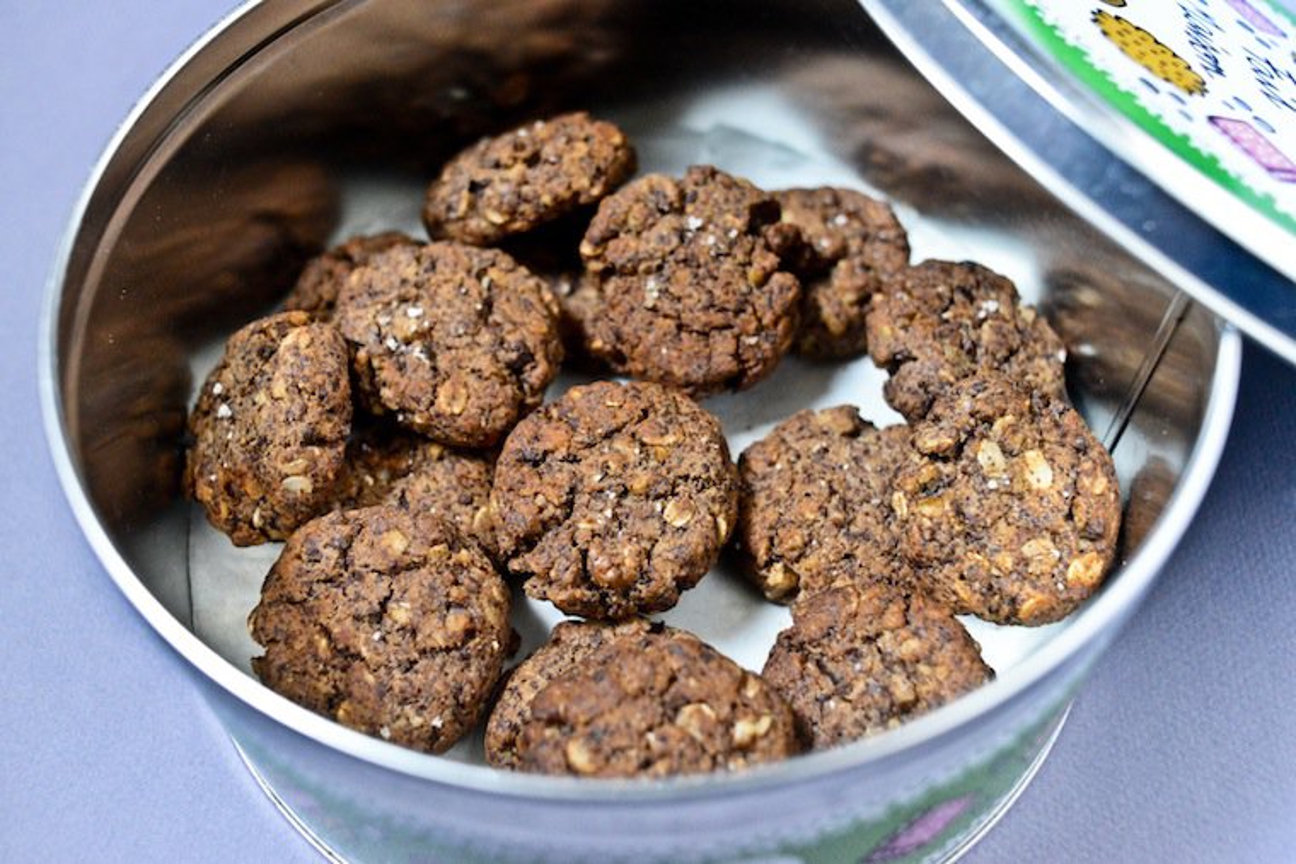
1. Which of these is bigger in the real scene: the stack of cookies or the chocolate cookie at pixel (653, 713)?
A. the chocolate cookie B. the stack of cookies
B
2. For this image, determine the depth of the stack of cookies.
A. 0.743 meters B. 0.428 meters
B
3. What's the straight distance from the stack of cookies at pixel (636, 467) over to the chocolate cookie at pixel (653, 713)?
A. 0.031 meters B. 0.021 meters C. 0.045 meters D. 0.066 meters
D
